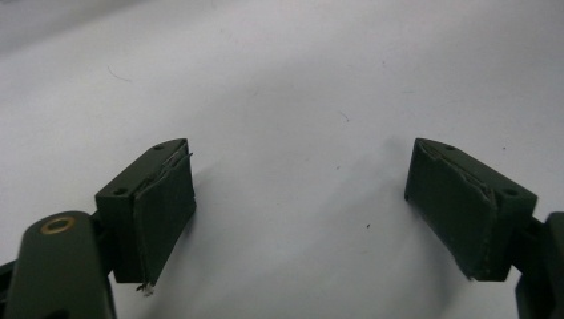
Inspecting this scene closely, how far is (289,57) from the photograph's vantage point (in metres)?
0.14

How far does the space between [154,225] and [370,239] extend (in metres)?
0.07

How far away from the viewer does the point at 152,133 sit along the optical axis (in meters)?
0.12

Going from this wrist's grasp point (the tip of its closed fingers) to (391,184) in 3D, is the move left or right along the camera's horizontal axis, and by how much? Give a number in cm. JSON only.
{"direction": "right", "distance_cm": 3.1}

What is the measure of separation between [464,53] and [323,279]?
125mm

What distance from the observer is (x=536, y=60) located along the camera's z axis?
0.14 meters

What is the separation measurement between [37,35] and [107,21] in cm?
3.3

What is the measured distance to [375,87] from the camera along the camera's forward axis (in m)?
0.13

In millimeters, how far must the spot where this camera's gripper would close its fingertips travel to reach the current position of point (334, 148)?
13

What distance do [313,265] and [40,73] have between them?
146 mm

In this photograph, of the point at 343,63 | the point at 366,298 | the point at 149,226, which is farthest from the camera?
the point at 343,63

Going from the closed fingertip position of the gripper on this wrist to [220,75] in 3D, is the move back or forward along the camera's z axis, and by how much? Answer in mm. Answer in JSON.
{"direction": "forward", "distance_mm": 19}

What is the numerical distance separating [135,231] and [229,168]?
0.166 ft

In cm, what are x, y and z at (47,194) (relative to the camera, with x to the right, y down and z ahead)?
(-8.7, 1.3, 10.5)

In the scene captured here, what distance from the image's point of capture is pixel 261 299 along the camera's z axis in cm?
9.1

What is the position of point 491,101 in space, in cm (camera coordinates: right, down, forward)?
(9.2, -2.6, 12.6)

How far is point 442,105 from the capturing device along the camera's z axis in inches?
4.90

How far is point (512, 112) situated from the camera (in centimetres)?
12.3

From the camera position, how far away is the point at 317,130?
0.12 metres

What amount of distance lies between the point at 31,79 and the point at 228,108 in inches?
3.61

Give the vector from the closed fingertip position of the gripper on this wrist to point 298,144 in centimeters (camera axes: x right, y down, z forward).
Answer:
(-0.3, -0.8, 0.4)

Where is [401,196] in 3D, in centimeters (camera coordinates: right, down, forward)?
(4.4, 1.3, 10.6)

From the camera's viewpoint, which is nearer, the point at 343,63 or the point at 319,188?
the point at 319,188

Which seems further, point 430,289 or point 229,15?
point 229,15

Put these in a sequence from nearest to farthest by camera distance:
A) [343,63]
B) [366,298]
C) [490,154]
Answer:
[366,298] → [490,154] → [343,63]

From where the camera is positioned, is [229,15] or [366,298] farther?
[229,15]

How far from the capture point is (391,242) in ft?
0.32
